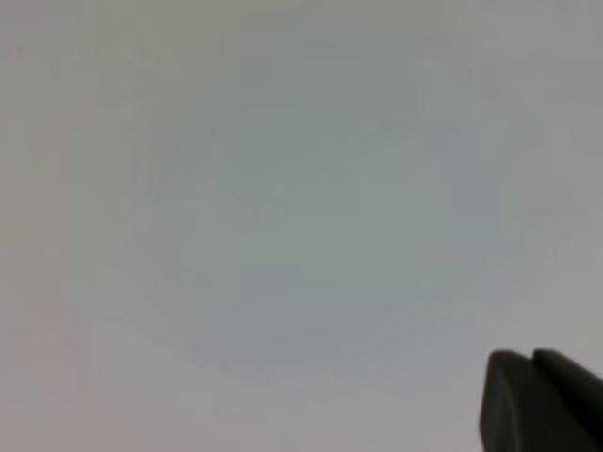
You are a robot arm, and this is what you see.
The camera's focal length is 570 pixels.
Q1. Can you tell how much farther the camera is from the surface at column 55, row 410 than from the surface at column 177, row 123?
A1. 7.5 cm

